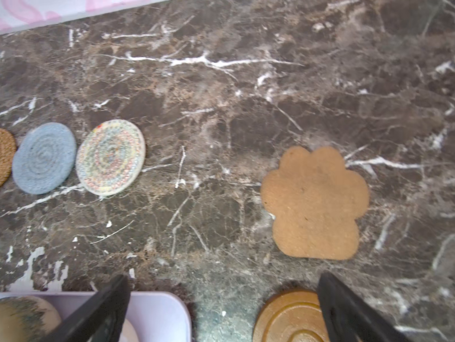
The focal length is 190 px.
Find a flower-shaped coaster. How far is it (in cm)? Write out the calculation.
Position in the image: (314, 204)
Opposite edges: (261, 198), (369, 205)
Apparent size = sqrt((369 - 261)^2 + (205 - 198)^2) = 108 px
Physical size ≈ 11.8 cm
Depth = focal length * physical size / apparent size = 190 * 11.8 / 108 = 20.8 cm
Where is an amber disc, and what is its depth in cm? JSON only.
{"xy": [289, 321], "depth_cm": 20.1}
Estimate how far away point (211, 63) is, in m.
0.291
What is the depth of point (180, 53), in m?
0.305
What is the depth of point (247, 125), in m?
0.261
